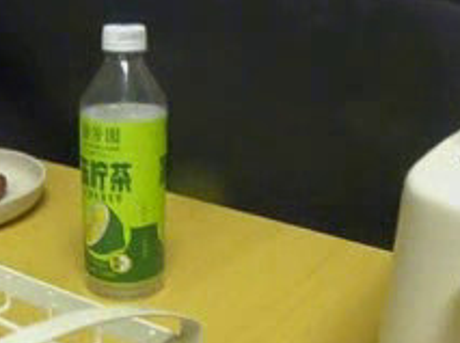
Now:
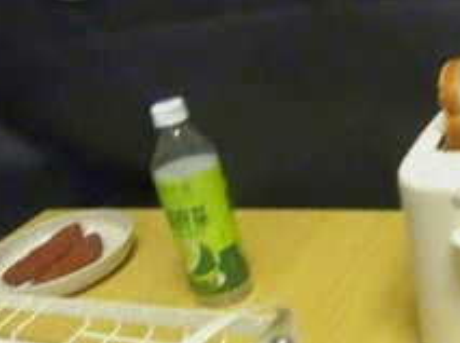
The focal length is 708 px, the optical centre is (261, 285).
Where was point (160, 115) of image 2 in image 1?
[112, 37]
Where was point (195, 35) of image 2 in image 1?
out of view
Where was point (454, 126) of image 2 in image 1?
out of view
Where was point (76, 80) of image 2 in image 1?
[43, 3]
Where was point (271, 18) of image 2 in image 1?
out of view
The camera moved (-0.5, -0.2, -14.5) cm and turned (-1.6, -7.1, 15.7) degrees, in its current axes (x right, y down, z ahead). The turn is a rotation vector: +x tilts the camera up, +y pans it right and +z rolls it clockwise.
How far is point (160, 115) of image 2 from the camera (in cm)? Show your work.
In image 1: (112, 37)
Lens distortion: too large to triangulate
Depth by eye ≈ 56.7 cm
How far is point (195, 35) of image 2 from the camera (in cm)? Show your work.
In image 1: out of view, so can't triangulate
Depth by eye ≈ 78.5 cm
